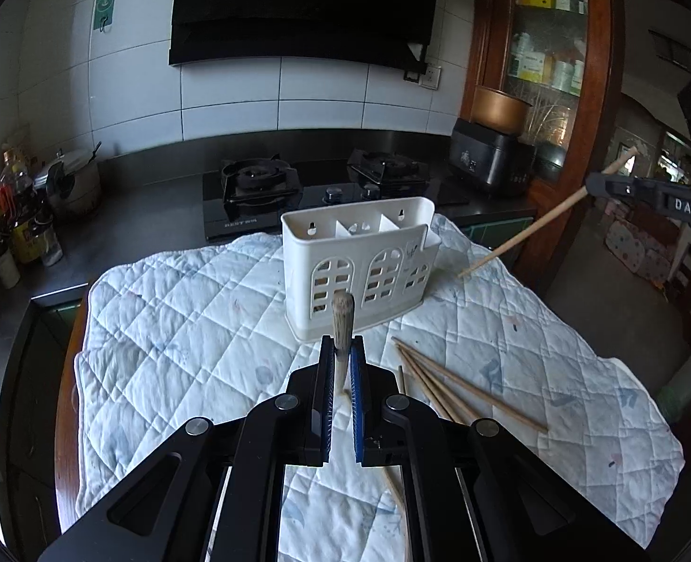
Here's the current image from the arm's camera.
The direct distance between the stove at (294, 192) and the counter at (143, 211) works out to forty-one centimetres.
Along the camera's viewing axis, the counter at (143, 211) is sixty-one centimetres out.
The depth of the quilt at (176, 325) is thirty-four centimetres.
